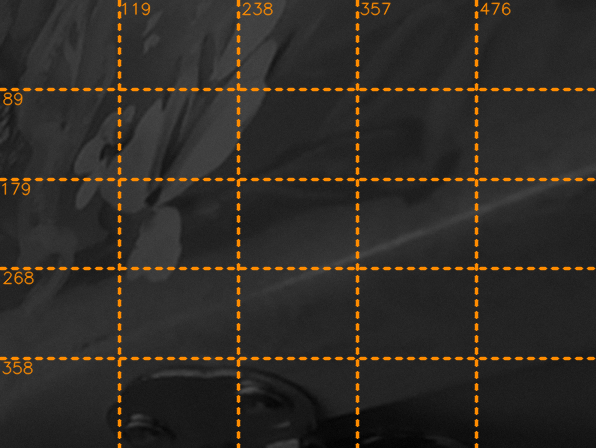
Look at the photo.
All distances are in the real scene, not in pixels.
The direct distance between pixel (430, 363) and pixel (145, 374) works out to 0.9 inches.
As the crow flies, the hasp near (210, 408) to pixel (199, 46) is 1.4 inches.
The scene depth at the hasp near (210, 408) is 2.9 inches.
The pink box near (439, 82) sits 2.2 inches from the camera.
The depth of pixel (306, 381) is 2.7 inches.
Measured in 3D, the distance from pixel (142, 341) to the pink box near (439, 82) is 1.2 inches.
